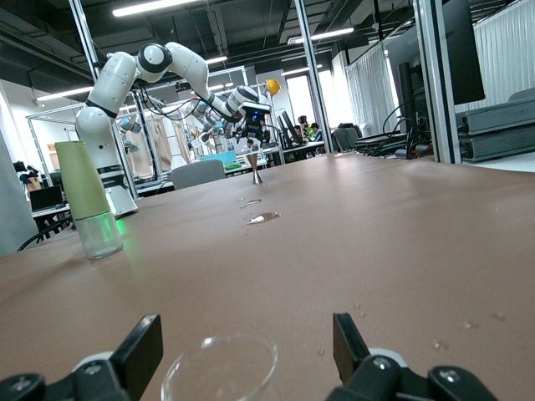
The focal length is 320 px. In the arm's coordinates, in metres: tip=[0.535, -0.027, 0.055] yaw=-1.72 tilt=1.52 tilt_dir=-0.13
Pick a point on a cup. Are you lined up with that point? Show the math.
Cup: pixel (231, 368)
Where the gripper would land, going straight down: below the image
Error right in the image ≈ -0.030 m
Error up in the image ≈ 0.051 m
Image right, in the arm's axes = (cos(yaw), sin(yaw)) = (cos(-1.72), sin(-1.72)) = (-0.149, -0.989)
Image up, in the arm's axes = (-sin(yaw), cos(yaw)) = (0.989, -0.149)
Move = error right × image right + error up × image up = -0.030 × (-0.149, -0.989) + 0.051 × (0.989, -0.149) = (0.055, 0.022) m
Goal = tip + move = (0.535, -0.027) + (0.055, 0.022) = (0.590, -0.005) m
Distance to move = √(0.055² + 0.022²) = 0.059 m
Lined up (within 0.02 m)? 0.059 ≥ 0.02, so no
